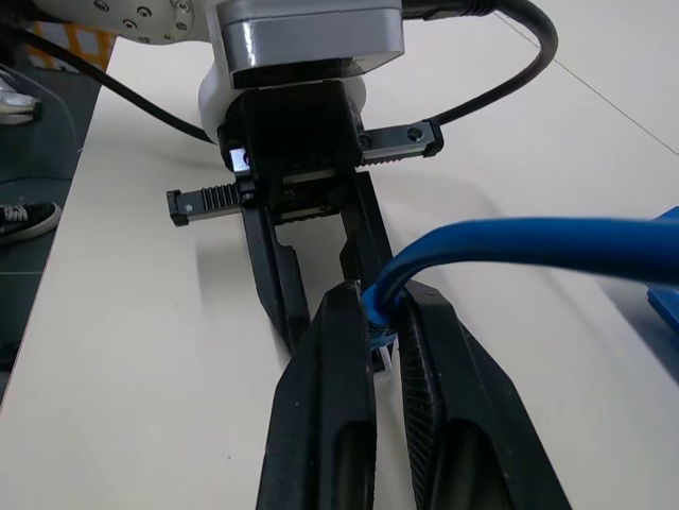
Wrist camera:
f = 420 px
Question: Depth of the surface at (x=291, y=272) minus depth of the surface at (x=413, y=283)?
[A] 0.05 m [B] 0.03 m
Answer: [A] 0.05 m

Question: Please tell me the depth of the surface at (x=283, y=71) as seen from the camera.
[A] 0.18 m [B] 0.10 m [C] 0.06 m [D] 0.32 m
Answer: [B] 0.10 m

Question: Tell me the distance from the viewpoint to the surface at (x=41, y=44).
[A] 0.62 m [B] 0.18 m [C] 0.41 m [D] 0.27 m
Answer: [B] 0.18 m

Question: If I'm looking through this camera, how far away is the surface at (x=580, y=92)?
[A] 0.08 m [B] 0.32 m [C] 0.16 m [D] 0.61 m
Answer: [B] 0.32 m

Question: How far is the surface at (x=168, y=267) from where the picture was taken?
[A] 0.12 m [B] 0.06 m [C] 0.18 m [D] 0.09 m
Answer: [C] 0.18 m

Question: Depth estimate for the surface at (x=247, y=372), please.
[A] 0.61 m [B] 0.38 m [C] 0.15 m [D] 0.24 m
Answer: [C] 0.15 m

